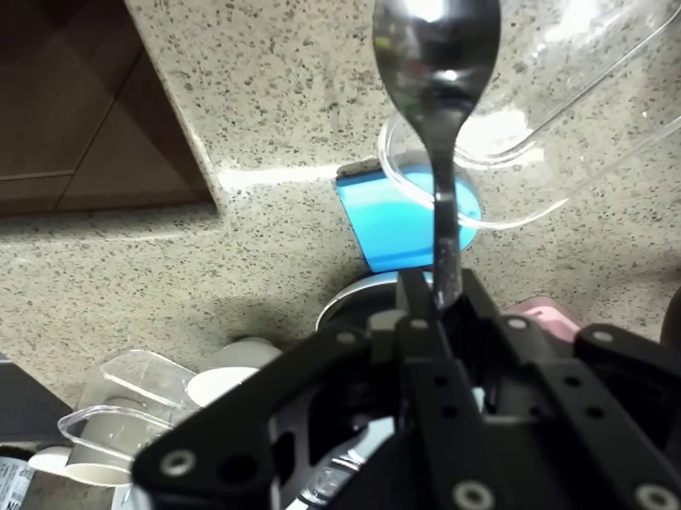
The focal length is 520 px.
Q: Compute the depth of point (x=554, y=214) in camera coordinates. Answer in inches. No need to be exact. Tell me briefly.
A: The estimated depth of point (x=554, y=214) from the camera is 16 in.
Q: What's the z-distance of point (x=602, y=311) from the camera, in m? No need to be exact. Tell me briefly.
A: The distance between the lens and point (x=602, y=311) is 0.52 m.
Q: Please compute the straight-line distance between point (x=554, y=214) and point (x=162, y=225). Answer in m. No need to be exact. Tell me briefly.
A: From point (x=554, y=214) to point (x=162, y=225) it is 0.33 m.
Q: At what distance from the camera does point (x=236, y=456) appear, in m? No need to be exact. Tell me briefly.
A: Looking through the camera, point (x=236, y=456) is about 0.09 m away.
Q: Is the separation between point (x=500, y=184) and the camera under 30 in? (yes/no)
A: yes
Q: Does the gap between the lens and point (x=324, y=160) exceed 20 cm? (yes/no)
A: yes
